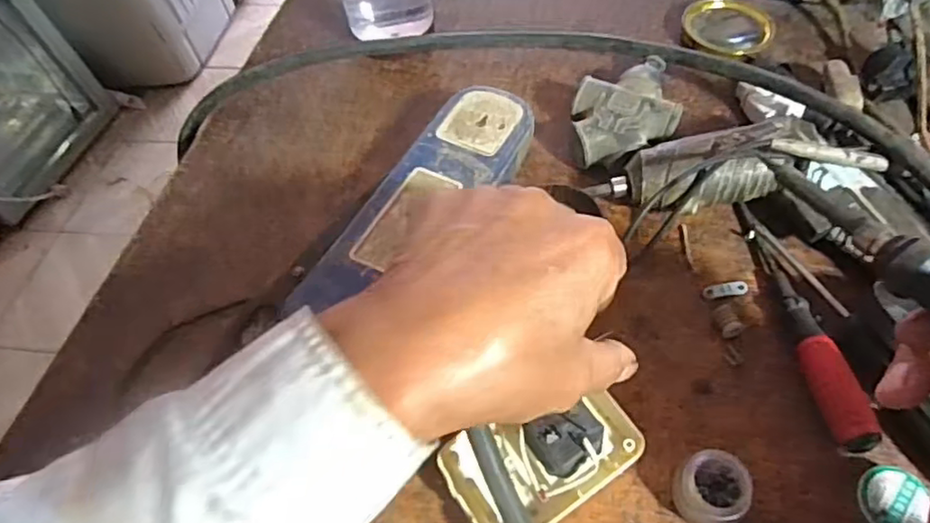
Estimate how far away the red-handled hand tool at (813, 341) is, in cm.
34.1
